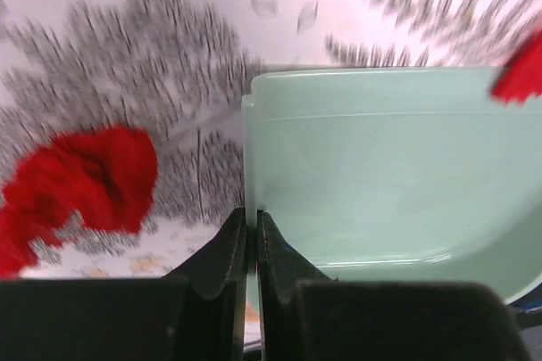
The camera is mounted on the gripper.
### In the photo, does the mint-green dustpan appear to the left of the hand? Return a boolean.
False

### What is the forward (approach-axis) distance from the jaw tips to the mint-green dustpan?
Counting only the direction the gripper points, the mint-green dustpan is ahead of the jaw tips by 9mm.

